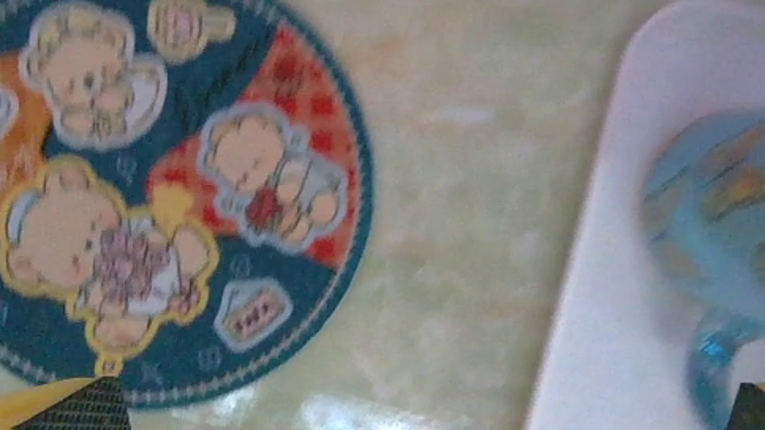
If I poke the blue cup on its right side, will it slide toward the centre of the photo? yes
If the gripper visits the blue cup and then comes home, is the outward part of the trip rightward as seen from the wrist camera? yes
